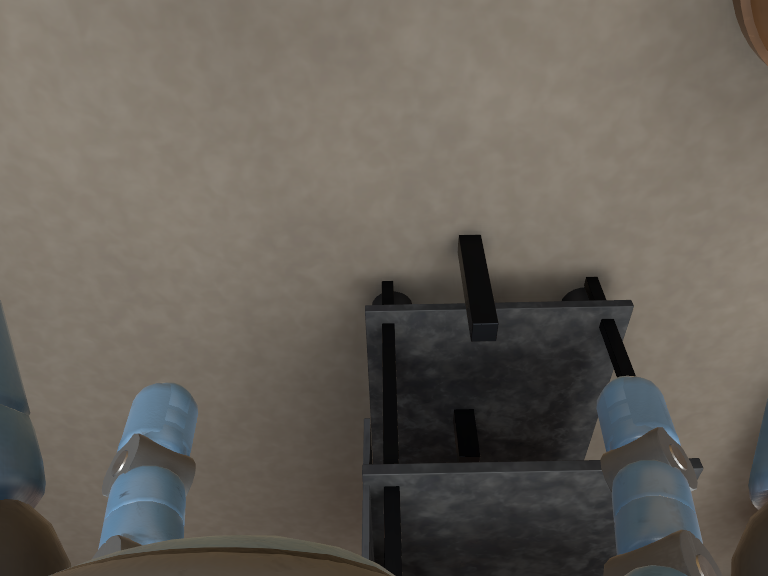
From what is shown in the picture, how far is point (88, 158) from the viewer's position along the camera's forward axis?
1.313 metres

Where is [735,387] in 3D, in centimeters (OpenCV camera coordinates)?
(97.5, 27.6, 181.3)

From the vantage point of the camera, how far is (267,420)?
6.208 feet

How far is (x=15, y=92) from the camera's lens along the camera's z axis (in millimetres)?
1219

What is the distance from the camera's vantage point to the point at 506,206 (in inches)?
55.15

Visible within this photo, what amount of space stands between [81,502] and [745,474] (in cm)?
217.8

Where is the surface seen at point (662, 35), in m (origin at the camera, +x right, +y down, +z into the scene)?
(0.494, -0.448, 1.159)

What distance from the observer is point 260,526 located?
229.8cm

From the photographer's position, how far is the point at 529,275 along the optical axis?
1532mm

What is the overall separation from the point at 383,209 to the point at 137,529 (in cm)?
125.9

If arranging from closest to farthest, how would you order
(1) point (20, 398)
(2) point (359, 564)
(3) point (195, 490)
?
1. (2) point (359, 564)
2. (1) point (20, 398)
3. (3) point (195, 490)

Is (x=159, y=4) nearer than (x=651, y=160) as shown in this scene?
Yes

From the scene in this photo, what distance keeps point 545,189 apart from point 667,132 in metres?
0.255

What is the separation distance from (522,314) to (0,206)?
1139 millimetres

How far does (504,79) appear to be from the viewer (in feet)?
3.973

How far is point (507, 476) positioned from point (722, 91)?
0.821 meters

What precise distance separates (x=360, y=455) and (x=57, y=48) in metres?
1.368

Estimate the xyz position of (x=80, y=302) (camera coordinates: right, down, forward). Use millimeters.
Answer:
(-731, 35, 1575)

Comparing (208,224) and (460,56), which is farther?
(208,224)

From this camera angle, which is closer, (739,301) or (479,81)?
(479,81)

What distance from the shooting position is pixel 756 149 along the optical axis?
4.312ft

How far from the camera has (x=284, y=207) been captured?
1397mm

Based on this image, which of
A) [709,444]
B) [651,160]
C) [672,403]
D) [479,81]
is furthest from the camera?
[709,444]
